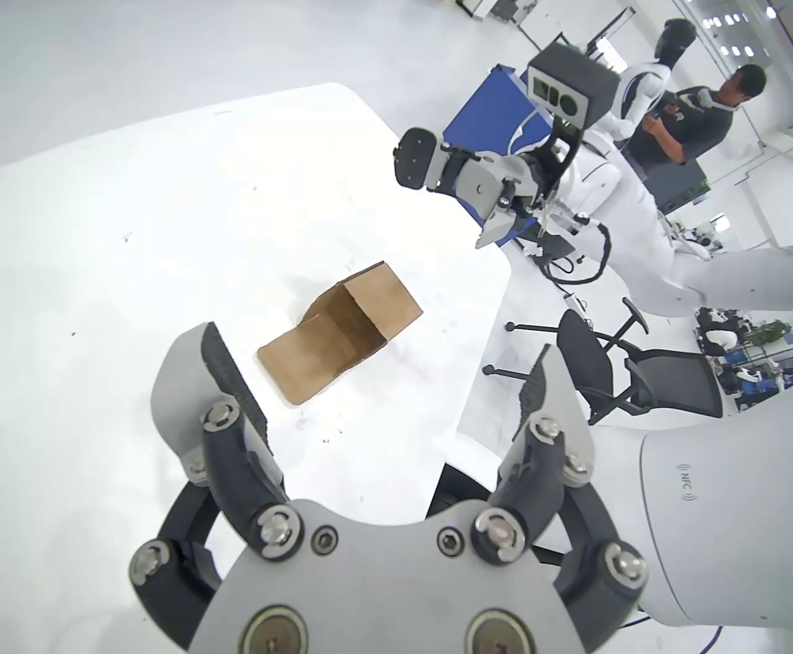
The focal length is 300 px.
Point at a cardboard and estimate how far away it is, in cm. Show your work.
Position in the image: (356, 316)
Edges: (272, 376), (403, 285)
Apparent size = √((403 − 272)² + (376 − 285)²) = 160 px
Actual size ≈ 18.7 cm
Depth = focal length × actual size / apparent size = 300 × 18.7 / 160 = 35.1 cm
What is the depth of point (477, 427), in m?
1.44
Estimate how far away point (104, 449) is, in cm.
22.8
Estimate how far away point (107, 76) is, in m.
1.08
